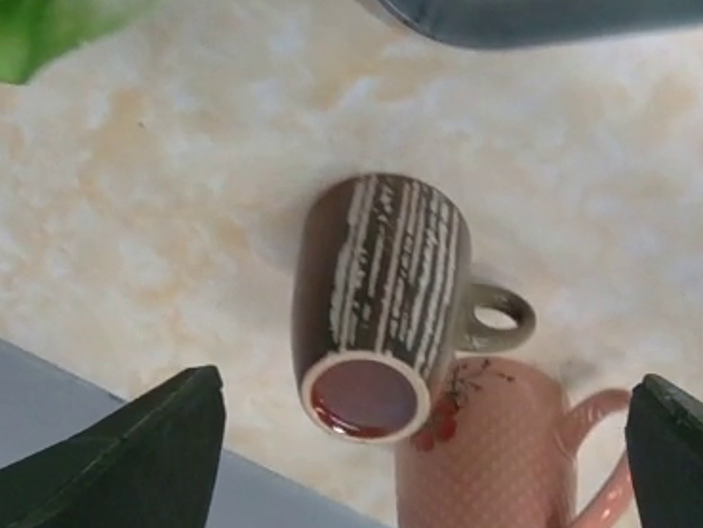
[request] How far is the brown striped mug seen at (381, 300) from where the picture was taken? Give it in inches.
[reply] about 10.3 inches
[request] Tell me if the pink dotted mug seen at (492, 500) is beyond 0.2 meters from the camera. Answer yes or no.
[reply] yes
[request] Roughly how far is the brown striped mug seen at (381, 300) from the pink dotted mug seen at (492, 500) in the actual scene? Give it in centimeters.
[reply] about 10.0 centimeters
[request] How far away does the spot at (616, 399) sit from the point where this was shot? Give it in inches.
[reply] about 13.0 inches
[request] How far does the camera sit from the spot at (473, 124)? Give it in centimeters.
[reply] about 29.4 centimeters
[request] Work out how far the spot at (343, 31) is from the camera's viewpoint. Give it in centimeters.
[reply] about 28.1 centimeters
